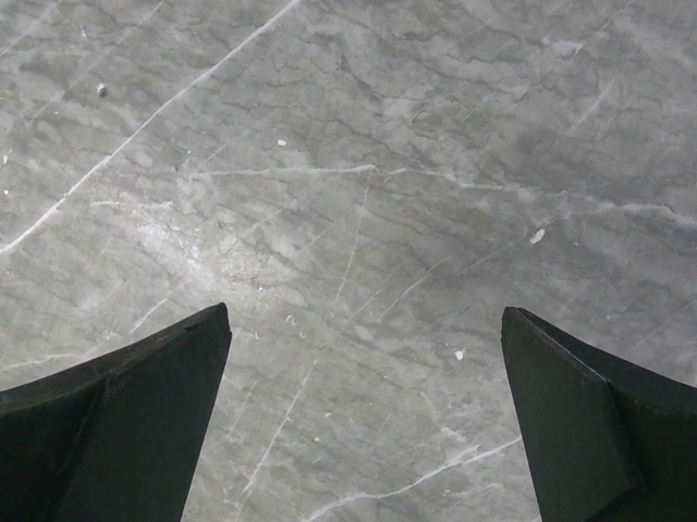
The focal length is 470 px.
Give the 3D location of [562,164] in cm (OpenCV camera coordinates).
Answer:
(9.7, -4.4, 20.7)

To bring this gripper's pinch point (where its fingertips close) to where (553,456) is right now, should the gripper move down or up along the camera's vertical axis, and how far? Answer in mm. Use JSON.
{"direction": "down", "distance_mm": 26}

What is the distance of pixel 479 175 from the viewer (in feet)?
0.704

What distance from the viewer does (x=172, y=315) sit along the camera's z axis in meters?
0.257

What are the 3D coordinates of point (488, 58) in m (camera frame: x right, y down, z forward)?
(0.063, -0.091, 0.207)

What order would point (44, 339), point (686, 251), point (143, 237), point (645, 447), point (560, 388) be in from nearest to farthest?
point (645, 447)
point (560, 388)
point (686, 251)
point (143, 237)
point (44, 339)

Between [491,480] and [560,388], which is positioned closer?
[560,388]

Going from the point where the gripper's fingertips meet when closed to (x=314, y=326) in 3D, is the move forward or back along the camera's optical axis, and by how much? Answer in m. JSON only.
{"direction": "forward", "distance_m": 0.092}

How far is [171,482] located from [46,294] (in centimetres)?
20.5

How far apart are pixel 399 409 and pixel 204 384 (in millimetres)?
131

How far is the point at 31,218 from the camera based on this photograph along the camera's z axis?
26.7 centimetres

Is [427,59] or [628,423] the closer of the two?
[628,423]

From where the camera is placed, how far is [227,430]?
0.260m

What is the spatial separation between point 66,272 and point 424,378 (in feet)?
0.657

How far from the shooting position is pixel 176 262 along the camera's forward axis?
252mm

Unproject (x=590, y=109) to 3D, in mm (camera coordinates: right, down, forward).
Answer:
(108, -67, 201)

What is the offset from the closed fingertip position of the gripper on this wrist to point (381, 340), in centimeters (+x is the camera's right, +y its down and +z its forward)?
(1.1, 2.2, 8.6)

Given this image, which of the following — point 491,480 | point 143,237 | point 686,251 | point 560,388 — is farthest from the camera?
point 143,237

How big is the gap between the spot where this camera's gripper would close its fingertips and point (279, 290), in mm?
102

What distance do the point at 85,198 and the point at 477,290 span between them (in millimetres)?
209

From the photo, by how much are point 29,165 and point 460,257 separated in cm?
23.1

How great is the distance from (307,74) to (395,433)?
0.183 m

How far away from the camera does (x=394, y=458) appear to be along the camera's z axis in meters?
0.243

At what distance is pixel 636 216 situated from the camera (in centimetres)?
20.3

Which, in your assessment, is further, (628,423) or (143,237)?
(143,237)

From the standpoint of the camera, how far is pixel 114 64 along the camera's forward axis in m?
0.244

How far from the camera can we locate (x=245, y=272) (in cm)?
24.5
